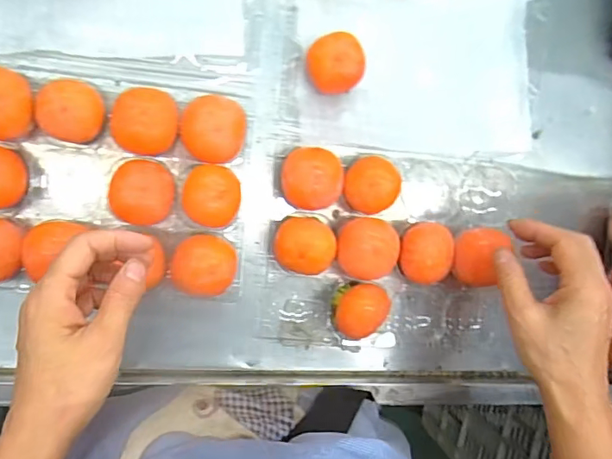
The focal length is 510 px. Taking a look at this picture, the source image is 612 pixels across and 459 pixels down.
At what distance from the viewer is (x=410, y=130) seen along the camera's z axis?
46.3cm

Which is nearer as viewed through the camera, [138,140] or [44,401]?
[44,401]

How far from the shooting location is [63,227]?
367 millimetres

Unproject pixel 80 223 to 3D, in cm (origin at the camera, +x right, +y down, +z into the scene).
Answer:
(-17.2, -0.4, 37.5)

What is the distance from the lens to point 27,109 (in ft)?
1.16

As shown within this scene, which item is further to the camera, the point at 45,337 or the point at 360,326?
the point at 360,326

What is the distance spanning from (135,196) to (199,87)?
10.2 centimetres

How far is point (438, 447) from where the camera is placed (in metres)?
1.20

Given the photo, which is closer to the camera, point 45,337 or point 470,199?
point 45,337

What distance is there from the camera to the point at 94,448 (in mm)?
317

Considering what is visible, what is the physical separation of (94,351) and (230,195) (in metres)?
0.17

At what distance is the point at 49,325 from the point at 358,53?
0.980ft

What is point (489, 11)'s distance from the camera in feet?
1.48

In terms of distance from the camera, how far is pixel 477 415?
115.1 cm

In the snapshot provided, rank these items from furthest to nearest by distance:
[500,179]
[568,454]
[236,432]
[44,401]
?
[500,179] > [568,454] > [236,432] > [44,401]

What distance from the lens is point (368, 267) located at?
417 millimetres

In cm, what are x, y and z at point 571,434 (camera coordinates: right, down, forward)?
(17.5, 13.6, 34.9)

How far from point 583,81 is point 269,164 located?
1.011 ft

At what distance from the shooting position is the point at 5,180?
13.80 inches

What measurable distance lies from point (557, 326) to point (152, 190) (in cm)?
30.2

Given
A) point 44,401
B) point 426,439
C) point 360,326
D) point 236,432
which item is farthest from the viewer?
point 426,439

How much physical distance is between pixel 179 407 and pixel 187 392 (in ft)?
0.05

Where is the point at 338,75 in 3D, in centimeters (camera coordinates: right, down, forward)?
(2.5, -12.2, 40.2)
